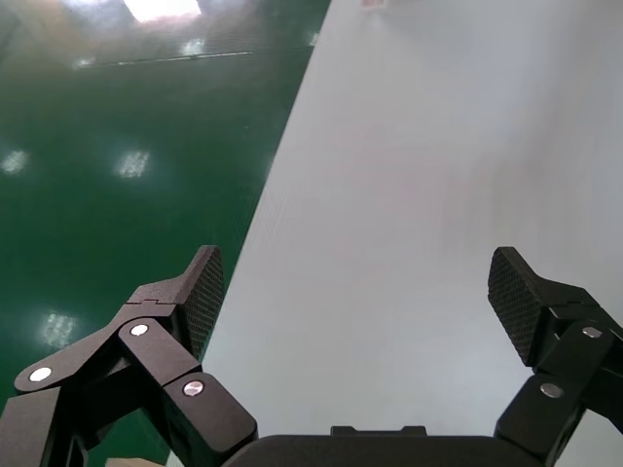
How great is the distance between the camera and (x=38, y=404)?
8.5 cm

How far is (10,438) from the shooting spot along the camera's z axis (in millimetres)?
78

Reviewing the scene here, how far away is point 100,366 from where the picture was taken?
103 millimetres

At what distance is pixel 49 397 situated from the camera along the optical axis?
87 mm
